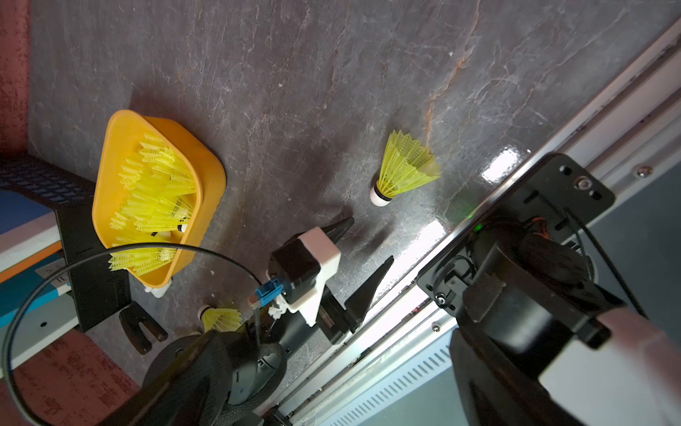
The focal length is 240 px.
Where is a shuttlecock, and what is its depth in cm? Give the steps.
Location: (410, 167)
Endpoints: (381, 165), (428, 182)
Size in the image = √((428 − 381)² + (182 − 165)²) = 50 px
Actual size ≈ 5.6 cm
Distance = focal length × actual size ÷ size in the image = 240 × 5.6 ÷ 50 = 26.9 cm
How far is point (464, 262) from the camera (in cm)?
18.3
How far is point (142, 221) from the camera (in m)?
0.364
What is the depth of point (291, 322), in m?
0.233
